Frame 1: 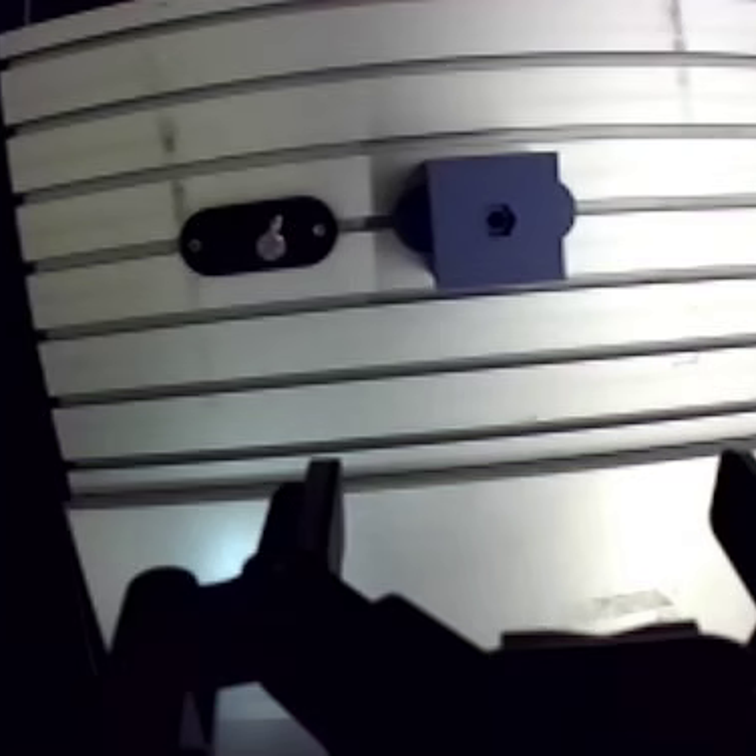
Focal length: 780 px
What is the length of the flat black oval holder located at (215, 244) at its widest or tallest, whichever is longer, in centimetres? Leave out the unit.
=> 10.7
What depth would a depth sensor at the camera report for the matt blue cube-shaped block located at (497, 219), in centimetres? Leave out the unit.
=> 43.4
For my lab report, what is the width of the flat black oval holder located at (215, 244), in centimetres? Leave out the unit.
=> 4.5
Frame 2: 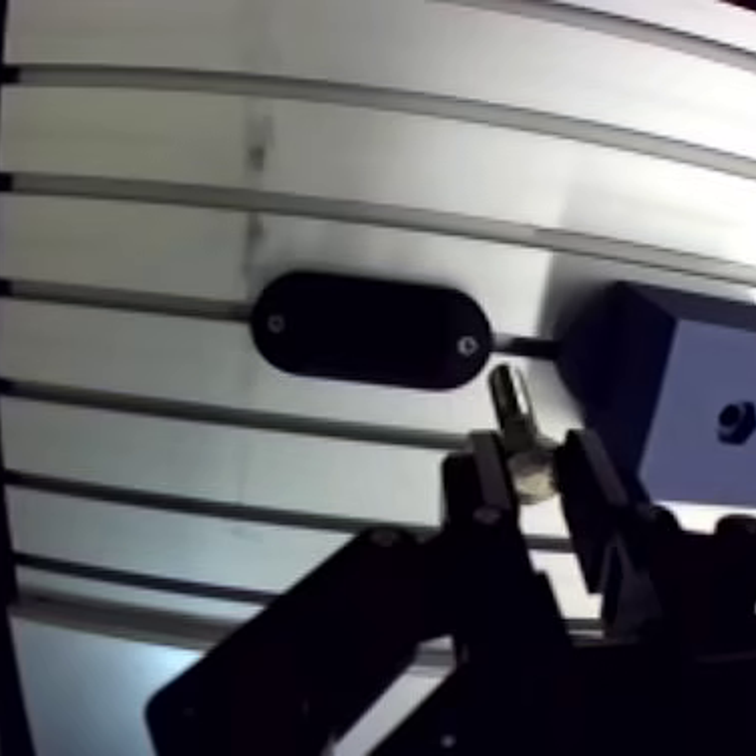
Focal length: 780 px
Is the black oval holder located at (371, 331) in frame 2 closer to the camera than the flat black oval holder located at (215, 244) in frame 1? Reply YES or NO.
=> YES
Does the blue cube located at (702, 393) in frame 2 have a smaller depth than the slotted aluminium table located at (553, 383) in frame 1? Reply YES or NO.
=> YES
